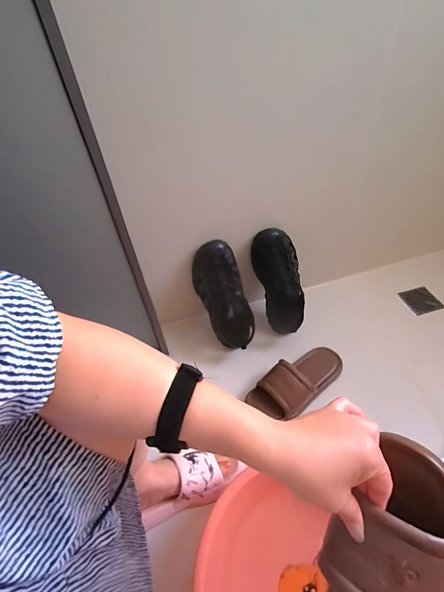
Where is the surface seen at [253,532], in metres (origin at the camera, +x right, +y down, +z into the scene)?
(0.057, 0.430, 0.597)

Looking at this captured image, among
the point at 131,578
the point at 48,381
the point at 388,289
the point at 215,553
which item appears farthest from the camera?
the point at 388,289

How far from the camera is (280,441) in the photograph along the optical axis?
0.272 m

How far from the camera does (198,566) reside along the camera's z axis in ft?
1.625

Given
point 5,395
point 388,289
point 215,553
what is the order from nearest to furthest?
point 5,395, point 215,553, point 388,289

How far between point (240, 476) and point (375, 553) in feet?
1.030

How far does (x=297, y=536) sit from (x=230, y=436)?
1.577ft

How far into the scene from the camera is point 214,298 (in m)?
0.822

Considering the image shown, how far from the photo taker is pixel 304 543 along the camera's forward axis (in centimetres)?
59.1

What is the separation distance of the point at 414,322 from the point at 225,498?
75.8 cm

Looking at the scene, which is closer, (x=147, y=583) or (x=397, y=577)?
(x=397, y=577)

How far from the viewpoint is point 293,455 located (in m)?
0.267

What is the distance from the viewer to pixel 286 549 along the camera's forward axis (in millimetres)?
587

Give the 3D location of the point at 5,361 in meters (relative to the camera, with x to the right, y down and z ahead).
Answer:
(-0.138, 0.042, 0.208)

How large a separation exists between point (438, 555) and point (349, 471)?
0.347 feet

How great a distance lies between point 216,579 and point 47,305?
1.892 ft

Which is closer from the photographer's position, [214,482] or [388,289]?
[214,482]

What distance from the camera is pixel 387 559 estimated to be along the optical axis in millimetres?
282

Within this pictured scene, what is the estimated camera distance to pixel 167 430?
28.5 cm

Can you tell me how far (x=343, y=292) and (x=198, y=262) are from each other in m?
0.496

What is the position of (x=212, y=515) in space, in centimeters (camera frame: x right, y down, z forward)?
(-1.5, 36.0, 53.7)

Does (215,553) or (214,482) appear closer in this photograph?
(215,553)

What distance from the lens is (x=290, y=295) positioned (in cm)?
81.8
